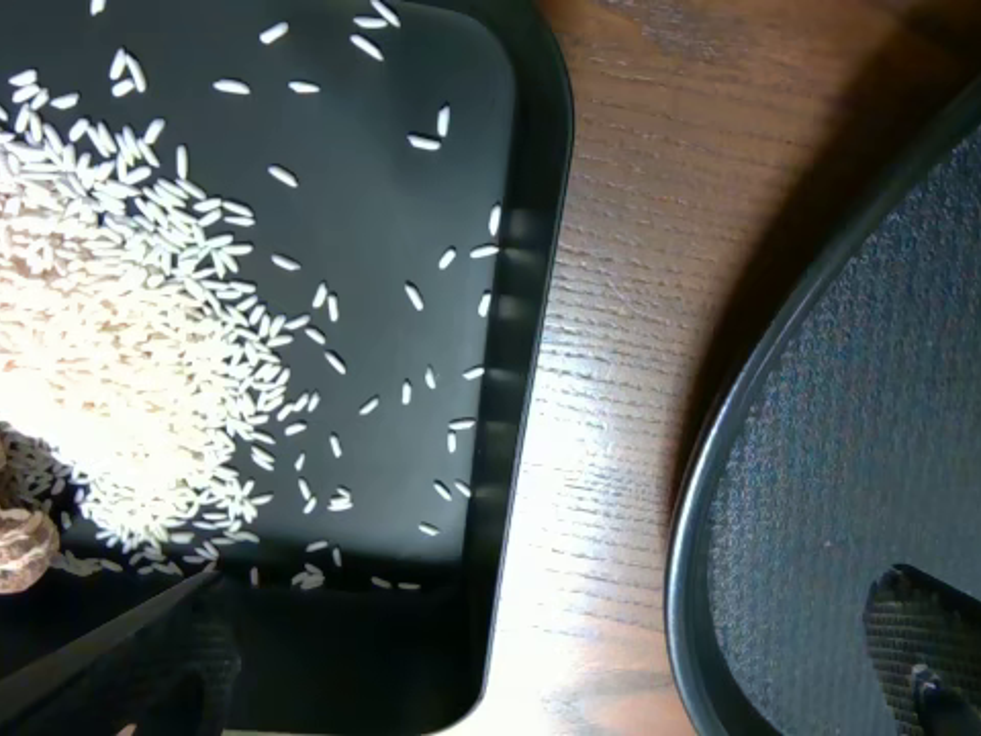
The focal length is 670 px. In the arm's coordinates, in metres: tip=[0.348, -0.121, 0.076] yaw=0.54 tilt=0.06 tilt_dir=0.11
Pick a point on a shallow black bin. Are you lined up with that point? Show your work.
Shallow black bin: at (362, 655)
Spot straight below the gripper: (538, 376)
Gap right in the picture ≈ -0.051 m
Gap up in the picture ≈ -0.089 m
Picture right, in the arm's axes = (cos(yaw), sin(yaw)) = (cos(0.54), sin(0.54)) = (0.858, 0.514)
Picture up, in the arm's axes = (-sin(yaw), cos(yaw)) = (-0.514, 0.858)
Move = gap right × picture right + gap up × picture up = -0.051 × (0.858, 0.514) + (-0.089) × (-0.514, 0.858) = (0.002, -0.103) m
New position = tip + move = (0.348, -0.121) + (0.002, -0.103) = (0.350, -0.224) m
Length of the move = √(0.002² + (-0.103)²) = 0.103 m
Lined up (within 0.02 m)? 0.103 ≥ 0.02, so no
